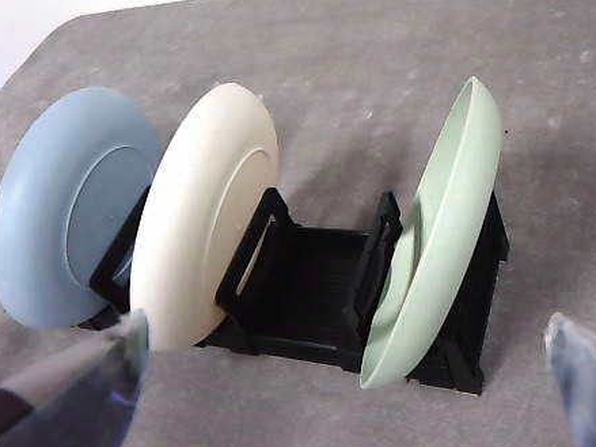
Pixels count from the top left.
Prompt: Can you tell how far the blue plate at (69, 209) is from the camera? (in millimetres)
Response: 441 mm

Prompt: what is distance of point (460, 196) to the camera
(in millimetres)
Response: 270 mm

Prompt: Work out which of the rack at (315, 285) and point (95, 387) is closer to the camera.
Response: point (95, 387)

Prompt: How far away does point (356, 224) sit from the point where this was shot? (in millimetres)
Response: 533 mm

